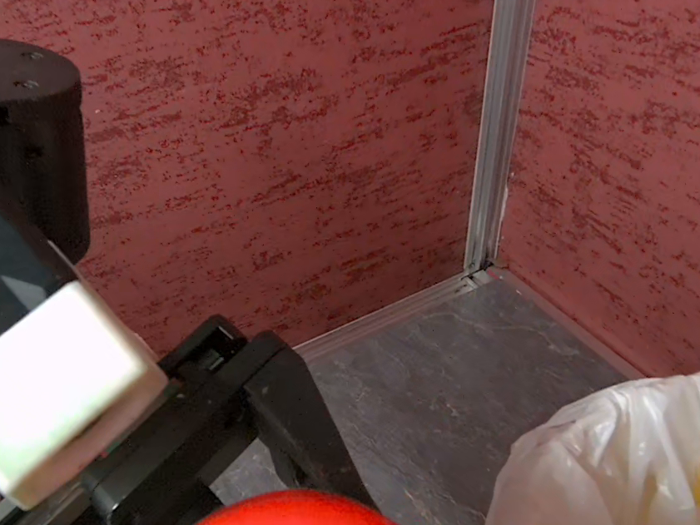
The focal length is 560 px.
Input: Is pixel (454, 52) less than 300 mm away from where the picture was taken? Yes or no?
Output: no
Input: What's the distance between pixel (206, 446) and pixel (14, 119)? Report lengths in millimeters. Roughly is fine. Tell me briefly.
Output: approx 104 mm
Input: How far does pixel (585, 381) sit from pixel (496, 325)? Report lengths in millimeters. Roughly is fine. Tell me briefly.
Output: Straight line: 129 mm.
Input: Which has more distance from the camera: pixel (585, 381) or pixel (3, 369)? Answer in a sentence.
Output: My answer is pixel (585, 381).
